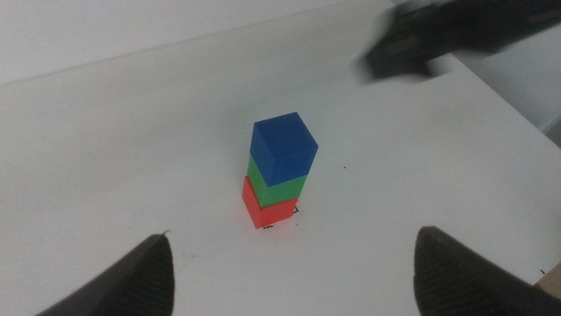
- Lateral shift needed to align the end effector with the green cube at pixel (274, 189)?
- Left: 1.0 centimeters
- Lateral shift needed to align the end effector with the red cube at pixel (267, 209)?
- Left: 1.9 centimeters
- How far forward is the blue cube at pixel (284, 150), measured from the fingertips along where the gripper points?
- 26.0 centimeters
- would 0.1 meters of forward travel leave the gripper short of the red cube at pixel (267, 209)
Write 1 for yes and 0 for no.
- 1
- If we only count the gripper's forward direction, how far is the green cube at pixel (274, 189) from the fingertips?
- 28.1 centimeters
